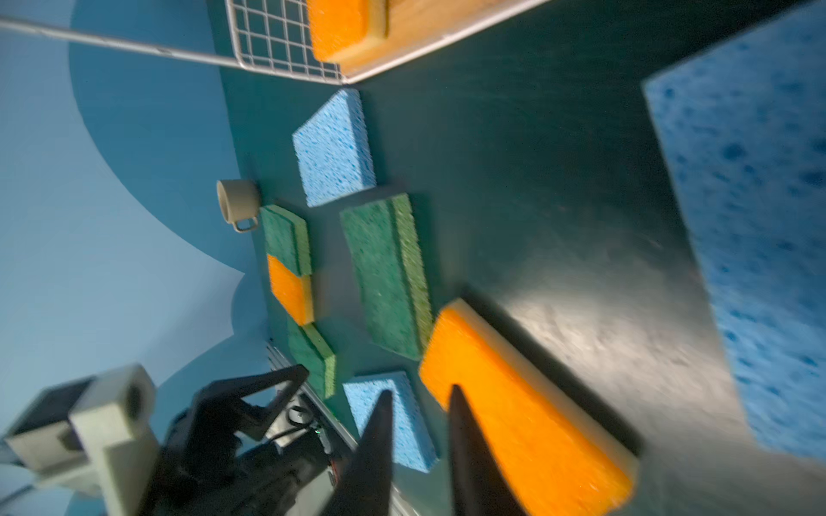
Of the green sponge at pixel <380, 224> and the orange sponge at pixel <569, 471>, which is a longer way from the camera?
=> green sponge
please estimate depth for the blue sponge at pixel <331, 138>
(in centimetres) Leave out the unit.
=> 24.9
Quick question, how long is the green sponge at pixel <380, 224>? (in centimetres) Leave out the unit.
=> 11.3
